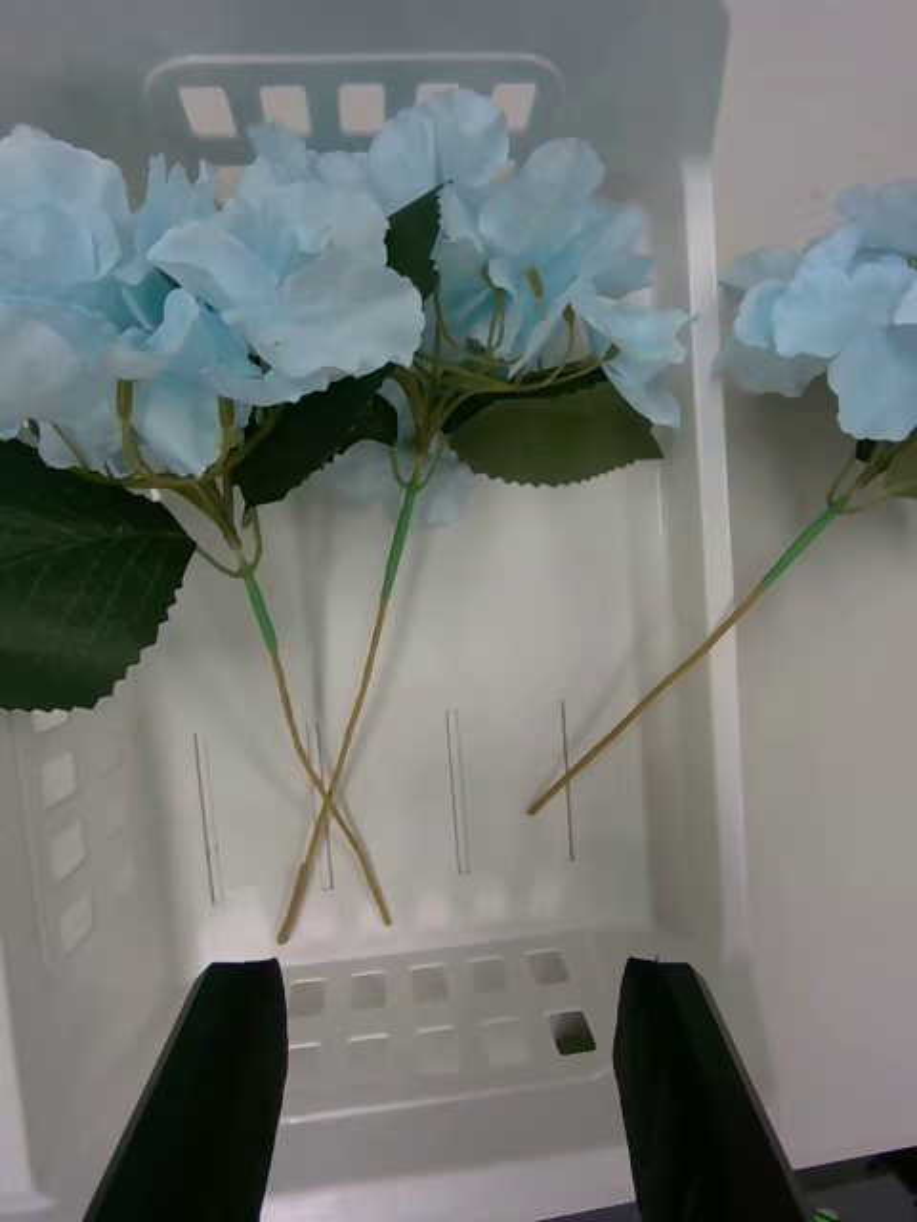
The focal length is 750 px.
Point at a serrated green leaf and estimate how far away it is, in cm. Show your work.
Location: (597, 430)
Opposite edges: (547, 400), (561, 483)
Apparent size = √((561 - 547)² + (483 - 400)²) = 84 px
Real size ≈ 3.6 cm
Distance from the camera = focal length × real size / apparent size = 750 × 3.6 / 84 = 32.1 cm
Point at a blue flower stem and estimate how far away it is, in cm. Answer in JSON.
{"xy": [415, 485], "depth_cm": 31.0}
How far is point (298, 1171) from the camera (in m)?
0.225
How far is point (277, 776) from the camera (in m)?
0.319
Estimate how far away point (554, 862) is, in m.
0.334
